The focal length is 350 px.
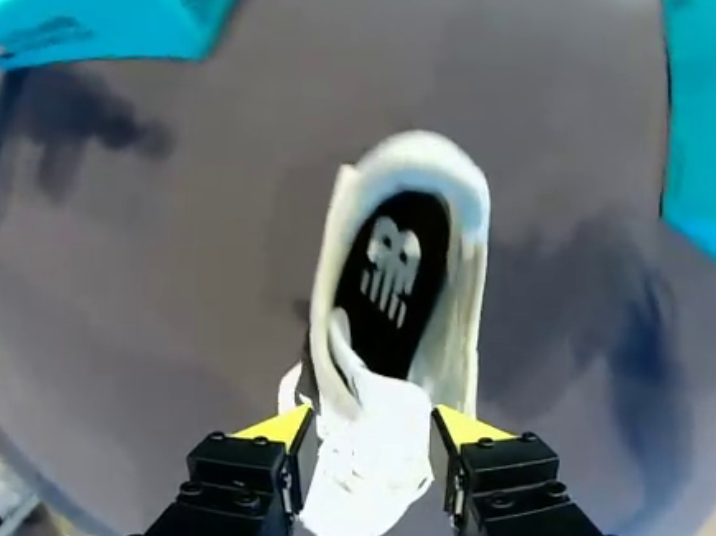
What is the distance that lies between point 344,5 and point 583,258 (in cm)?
26.9

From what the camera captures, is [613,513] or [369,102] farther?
[613,513]

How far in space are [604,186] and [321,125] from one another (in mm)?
225

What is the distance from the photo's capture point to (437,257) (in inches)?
7.44

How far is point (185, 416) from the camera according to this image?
0.252 m

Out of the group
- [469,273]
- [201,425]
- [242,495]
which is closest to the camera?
[242,495]

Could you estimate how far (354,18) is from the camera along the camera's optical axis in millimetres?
209

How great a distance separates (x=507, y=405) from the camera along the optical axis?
24.8 centimetres

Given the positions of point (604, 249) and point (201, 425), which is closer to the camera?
point (604, 249)

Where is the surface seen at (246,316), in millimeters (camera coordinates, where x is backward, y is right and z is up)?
(-240, -81, -35)

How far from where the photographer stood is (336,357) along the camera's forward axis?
0.495ft

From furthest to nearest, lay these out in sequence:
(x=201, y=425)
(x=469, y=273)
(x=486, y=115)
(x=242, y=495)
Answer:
(x=201, y=425), (x=486, y=115), (x=469, y=273), (x=242, y=495)

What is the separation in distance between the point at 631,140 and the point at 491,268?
0.182 m

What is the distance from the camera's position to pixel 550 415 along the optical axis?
0.249 meters

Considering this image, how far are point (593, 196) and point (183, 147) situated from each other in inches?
12.47

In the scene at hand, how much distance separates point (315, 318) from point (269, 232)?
0.336 ft

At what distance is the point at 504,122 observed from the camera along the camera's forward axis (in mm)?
219

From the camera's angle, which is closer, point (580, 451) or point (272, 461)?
point (272, 461)

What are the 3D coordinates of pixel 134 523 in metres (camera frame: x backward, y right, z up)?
(-0.276, -0.289, -0.315)

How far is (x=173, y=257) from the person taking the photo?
23.5cm

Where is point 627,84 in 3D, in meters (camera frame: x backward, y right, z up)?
(-0.209, 0.240, 0.171)

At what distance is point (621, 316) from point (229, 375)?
33.2 centimetres

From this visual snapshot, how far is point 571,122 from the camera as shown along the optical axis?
217mm
